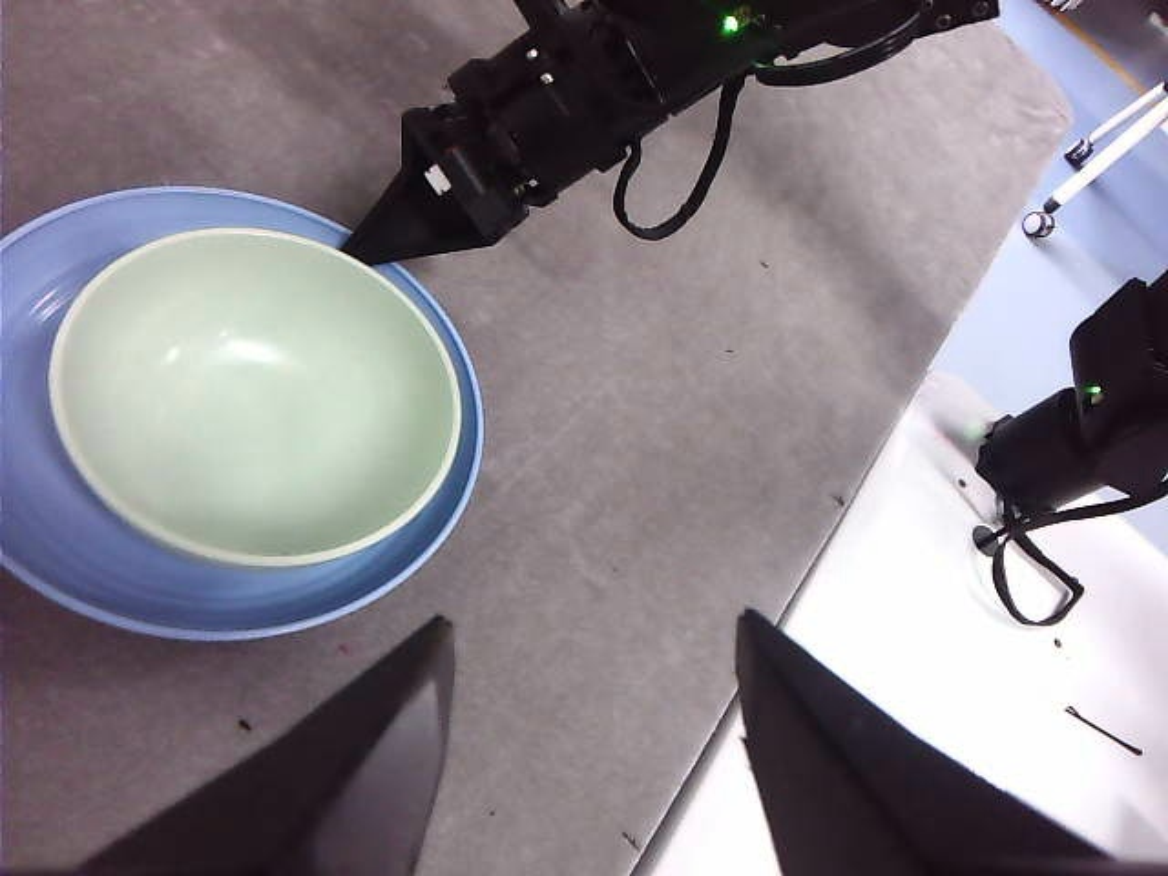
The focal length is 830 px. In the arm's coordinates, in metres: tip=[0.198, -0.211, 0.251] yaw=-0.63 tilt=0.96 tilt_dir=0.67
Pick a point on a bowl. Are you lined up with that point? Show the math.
Bowl: at (252, 393)
Where the gripper would land if lowered vertically: (388, 828)
Gap right in the picture ≈ -0.078 m
Gap up in the picture ≈ 0.158 m
Picture right, in the arm's axes = (cos(yaw), sin(yaw)) = (cos(-0.63), sin(-0.63)) = (0.808, -0.589)
Picture up, in the arm's axes = (-sin(yaw), cos(yaw)) = (0.589, 0.808)
Move = gap right × picture right + gap up × picture up = -0.078 × (0.808, -0.589) + 0.158 × (0.589, 0.808) = (0.030, 0.174) m
Target = tip + move = (0.198, -0.211) + (0.030, 0.174) = (0.228, -0.037) m
Length of the move = √(0.030² + 0.174²) = 0.177 m
Lined up (within 0.02 m)? 0.177 ≥ 0.02, so no
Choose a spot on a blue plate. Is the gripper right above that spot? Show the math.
Blue plate: at (62, 542)
Where the gripper would land if lowered vertically: (388, 828)
Gap right in the picture ≈ -0.121 m
Gap up in the picture ≈ 0.076 m
Picture right, in the arm's axes = (cos(yaw), sin(yaw)) = (cos(-0.63), sin(-0.63)) = (0.808, -0.589)
Picture up, in the arm's axes = (-sin(yaw), cos(yaw)) = (0.589, 0.808)
Move = gap right × picture right + gap up × picture up = -0.121 × (0.808, -0.589) + 0.076 × (0.589, 0.808) = (-0.053, 0.133) m
Target = tip + move = (0.198, -0.211) + (-0.053, 0.133) = (0.145, -0.078) m
Length of the move = √((-0.053)² + 0.133²) = 0.143 m
Lined up (within 0.02 m)? 0.143 ≥ 0.02, so no
